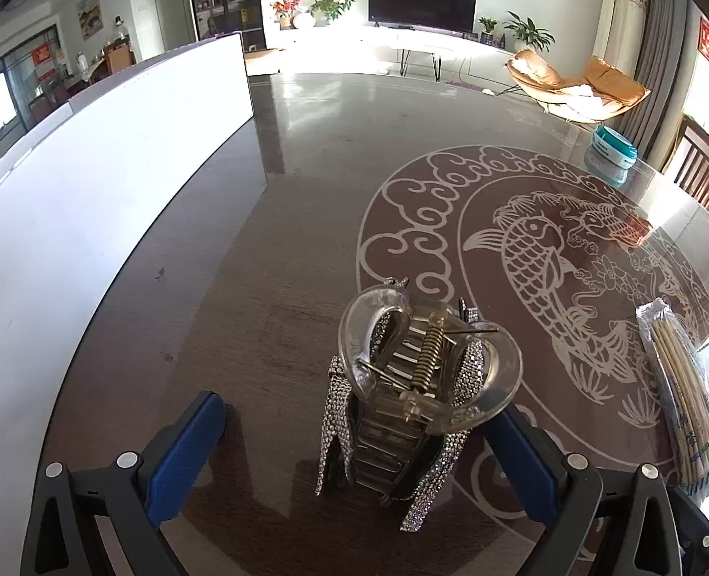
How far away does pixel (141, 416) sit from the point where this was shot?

~106 mm

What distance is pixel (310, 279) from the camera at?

~152 mm

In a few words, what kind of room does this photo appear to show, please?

A living room in a home

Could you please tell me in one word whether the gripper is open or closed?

Open

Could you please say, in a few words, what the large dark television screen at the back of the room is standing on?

A long white cabinet

